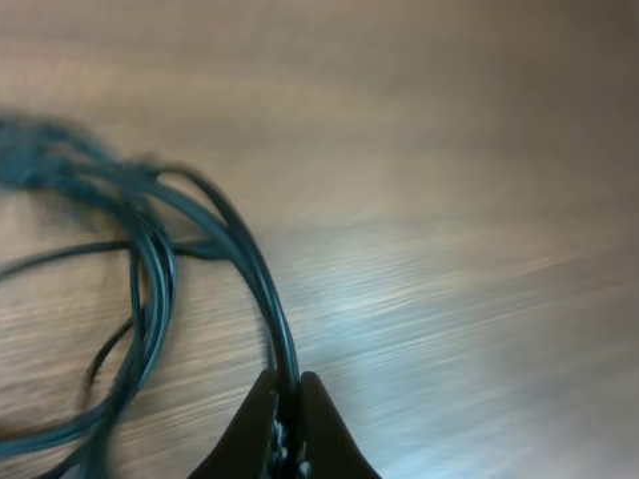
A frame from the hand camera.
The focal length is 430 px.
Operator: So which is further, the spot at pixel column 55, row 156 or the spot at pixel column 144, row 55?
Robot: the spot at pixel column 144, row 55
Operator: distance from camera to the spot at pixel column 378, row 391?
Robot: approximately 0.248 m
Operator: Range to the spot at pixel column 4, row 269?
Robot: approximately 0.161 m
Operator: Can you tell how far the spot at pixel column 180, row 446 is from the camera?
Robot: approximately 0.183 m
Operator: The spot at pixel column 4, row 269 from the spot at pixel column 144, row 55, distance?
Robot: approximately 0.121 m
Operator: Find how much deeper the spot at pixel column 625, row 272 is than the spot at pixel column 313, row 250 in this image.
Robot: approximately 0.200 m
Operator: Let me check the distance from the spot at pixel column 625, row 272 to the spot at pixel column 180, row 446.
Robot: approximately 0.450 m
